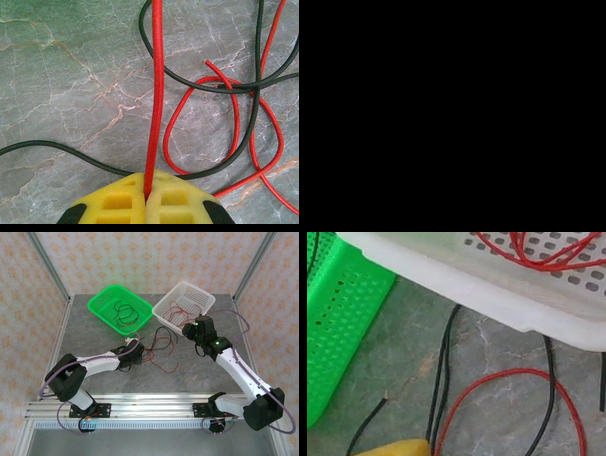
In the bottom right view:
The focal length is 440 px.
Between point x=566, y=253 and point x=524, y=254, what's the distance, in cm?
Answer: about 3.5 cm
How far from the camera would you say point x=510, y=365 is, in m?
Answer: about 0.339 m
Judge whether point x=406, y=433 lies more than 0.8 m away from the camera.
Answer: no
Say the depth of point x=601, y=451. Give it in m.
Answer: about 0.286 m
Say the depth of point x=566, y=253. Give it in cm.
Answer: about 32.5 cm
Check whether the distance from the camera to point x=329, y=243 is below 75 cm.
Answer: yes
